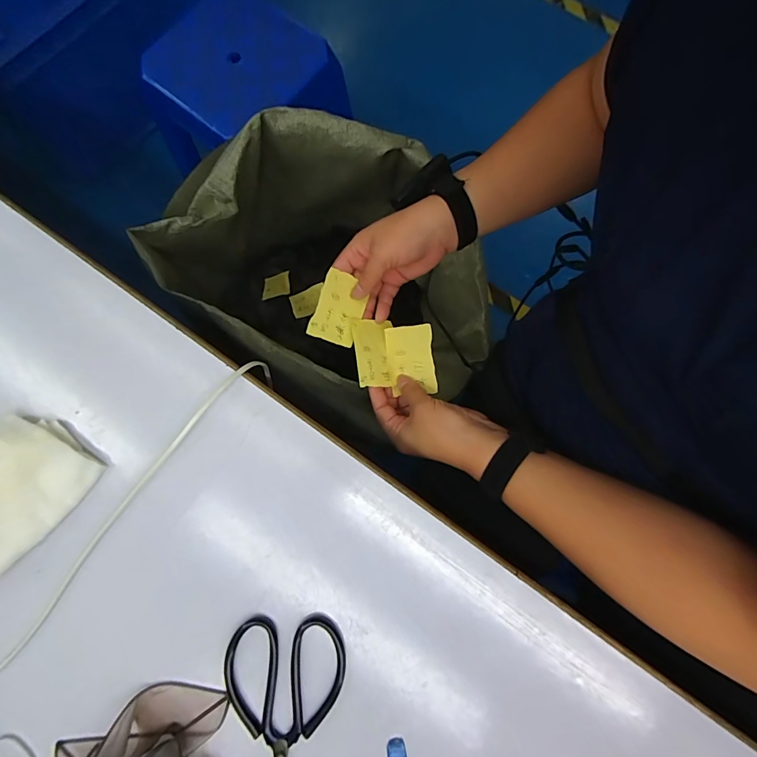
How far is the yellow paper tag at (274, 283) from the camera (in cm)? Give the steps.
Edges: (288, 270), (262, 300)
Physical size ≈ 7.5 cm
Apparent size = √((288 - 262)² + (300 - 270)²) = 40 px
Focal length ≈ 400 px
Depth = focal length × physical size / apparent size = 400 × 7.5 / 40 = 75.0 cm
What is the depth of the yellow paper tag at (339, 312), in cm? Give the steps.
Edges: (352, 275), (327, 341)
Physical size ≈ 7.7 cm
Apparent size = √((352 - 327)² + (341 - 275)²) = 71 px
Depth = focal length × physical size / apparent size = 400 × 7.7 / 71 = 43.4 cm
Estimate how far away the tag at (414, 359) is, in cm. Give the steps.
Edges: (422, 324), (430, 394)
Physical size ≈ 7.7 cm
Apparent size = √((430 - 422)² + (394 - 324)²) = 70 px
Depth = focal length × physical size / apparent size = 400 × 7.7 / 70 = 44.0 cm
